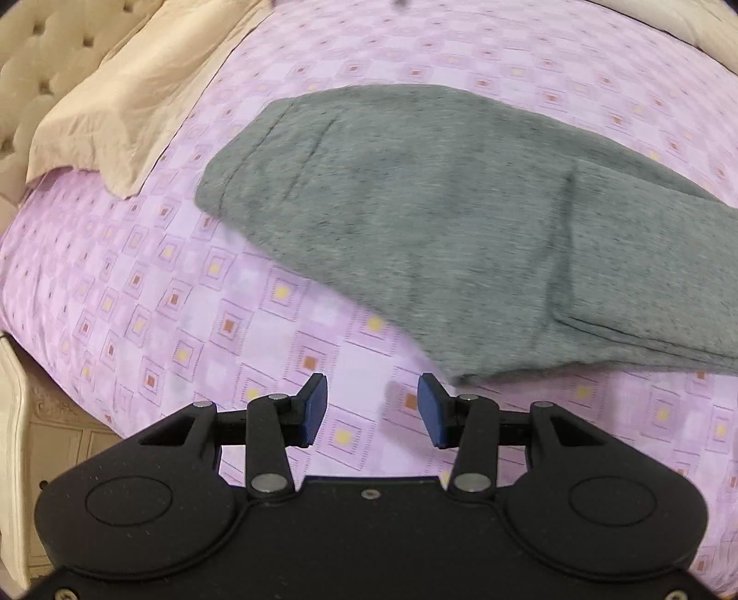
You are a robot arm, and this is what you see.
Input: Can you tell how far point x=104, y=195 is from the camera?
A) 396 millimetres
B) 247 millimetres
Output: A
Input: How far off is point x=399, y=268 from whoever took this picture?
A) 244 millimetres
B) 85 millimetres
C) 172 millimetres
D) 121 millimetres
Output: A
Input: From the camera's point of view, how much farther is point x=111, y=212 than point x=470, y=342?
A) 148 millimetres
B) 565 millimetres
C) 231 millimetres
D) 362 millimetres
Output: A
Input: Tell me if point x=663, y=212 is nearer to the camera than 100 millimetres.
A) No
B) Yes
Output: A
